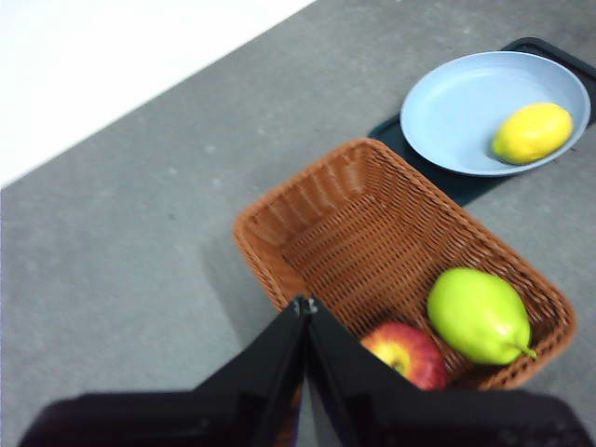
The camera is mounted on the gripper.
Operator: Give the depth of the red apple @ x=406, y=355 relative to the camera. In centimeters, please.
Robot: Approx. 32.4 cm.
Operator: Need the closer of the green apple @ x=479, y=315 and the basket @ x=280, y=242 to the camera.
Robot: The green apple.
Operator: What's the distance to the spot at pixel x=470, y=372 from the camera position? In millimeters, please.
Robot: Approx. 354 mm.
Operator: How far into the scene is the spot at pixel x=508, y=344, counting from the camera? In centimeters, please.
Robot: Approx. 31.1 cm.
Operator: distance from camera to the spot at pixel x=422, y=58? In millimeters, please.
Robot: Approx. 624 mm.
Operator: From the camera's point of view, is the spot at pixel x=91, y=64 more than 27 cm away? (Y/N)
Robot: Y.
